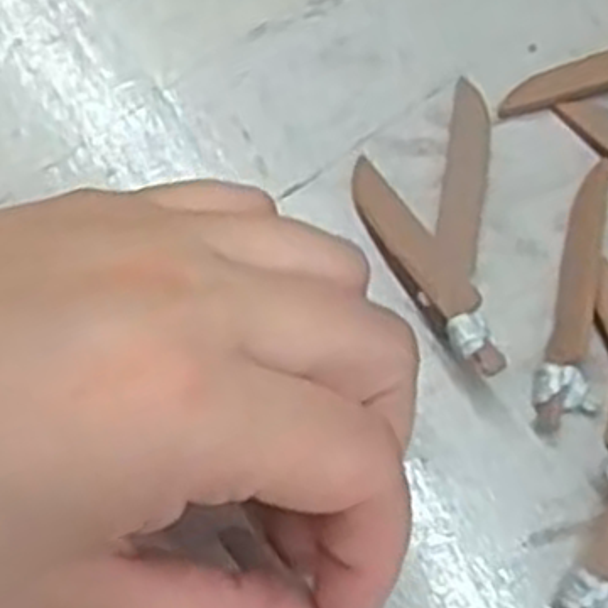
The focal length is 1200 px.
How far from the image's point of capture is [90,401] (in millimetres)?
183

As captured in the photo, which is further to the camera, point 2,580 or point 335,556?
point 335,556

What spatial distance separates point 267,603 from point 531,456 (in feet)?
0.217

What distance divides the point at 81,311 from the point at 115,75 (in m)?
0.099

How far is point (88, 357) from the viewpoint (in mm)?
186

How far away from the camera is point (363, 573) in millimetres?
219

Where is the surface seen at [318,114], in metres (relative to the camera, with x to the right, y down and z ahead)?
(0.003, -0.042, 0.272)

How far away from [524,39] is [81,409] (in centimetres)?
14.5

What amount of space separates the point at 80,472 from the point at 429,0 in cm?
14.8

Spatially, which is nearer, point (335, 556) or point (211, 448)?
point (211, 448)

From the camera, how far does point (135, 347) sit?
18.6cm

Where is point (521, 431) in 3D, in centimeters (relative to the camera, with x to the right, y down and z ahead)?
(4.6, 2.7, 25.0)

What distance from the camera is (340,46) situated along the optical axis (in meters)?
0.276

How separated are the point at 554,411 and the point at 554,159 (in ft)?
0.191

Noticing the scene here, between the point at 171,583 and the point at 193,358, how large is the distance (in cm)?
4.6

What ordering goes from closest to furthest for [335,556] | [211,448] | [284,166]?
[211,448] → [335,556] → [284,166]

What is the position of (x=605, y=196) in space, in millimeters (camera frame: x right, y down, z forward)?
(65, -23, 262)

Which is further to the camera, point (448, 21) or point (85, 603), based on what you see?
point (448, 21)

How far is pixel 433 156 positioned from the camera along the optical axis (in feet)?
0.878

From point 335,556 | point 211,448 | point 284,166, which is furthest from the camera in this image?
point 284,166

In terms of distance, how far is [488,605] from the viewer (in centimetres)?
24.1

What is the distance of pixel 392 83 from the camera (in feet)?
0.895

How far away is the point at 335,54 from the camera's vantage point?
0.904 ft
